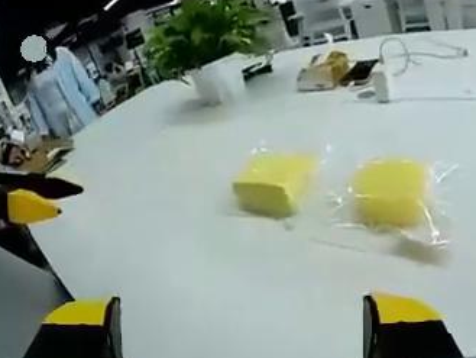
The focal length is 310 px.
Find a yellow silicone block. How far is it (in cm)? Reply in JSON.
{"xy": [272, 184], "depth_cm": 35.8}
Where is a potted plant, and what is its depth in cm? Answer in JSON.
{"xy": [211, 29], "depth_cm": 78.1}
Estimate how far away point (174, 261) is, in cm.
36.6
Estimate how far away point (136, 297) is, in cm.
32.9
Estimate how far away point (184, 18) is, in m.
0.755
